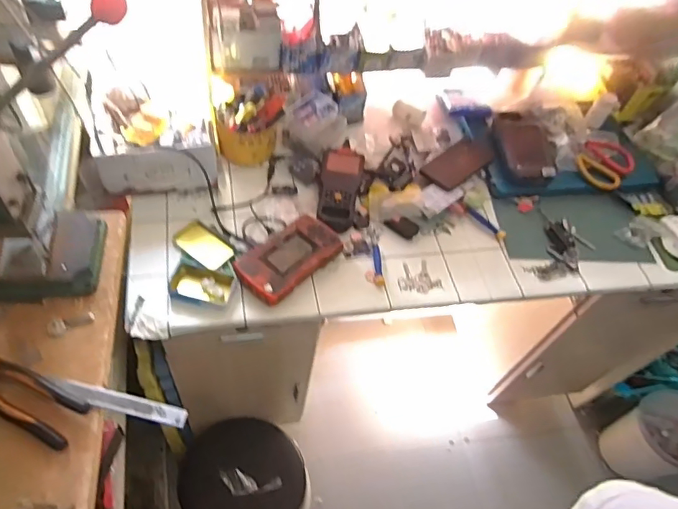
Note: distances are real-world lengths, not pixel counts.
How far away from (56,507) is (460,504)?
4.026ft

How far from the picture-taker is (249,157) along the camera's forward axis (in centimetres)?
93.1

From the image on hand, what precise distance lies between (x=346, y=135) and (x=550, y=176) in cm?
38.7

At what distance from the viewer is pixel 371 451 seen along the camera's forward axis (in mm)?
1381

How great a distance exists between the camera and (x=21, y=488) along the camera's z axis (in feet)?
1.44

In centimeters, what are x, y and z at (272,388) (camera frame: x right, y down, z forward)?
(-15.4, 30.3, 107.6)

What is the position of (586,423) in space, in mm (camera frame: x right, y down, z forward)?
(726, 507, 1499)

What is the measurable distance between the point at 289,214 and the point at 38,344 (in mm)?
482

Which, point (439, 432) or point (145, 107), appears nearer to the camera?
point (145, 107)

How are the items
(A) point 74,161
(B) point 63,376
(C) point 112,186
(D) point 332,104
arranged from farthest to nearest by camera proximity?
(D) point 332,104 → (C) point 112,186 → (A) point 74,161 → (B) point 63,376

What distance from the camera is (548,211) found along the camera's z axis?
0.98m

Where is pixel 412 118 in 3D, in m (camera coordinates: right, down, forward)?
(0.146, -0.276, 1.081)

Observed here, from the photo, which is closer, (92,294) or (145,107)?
(92,294)

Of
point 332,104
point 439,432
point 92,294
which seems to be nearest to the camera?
point 92,294

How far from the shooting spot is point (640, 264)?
931 mm

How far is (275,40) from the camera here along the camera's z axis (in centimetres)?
92.4

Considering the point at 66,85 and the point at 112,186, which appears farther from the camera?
the point at 112,186

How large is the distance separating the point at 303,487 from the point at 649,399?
3.266 feet

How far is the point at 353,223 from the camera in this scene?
0.89m

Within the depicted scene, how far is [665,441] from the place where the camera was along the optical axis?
4.515 feet

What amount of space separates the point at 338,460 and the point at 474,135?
0.91 metres

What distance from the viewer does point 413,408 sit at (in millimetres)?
1411

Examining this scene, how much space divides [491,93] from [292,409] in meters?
0.86
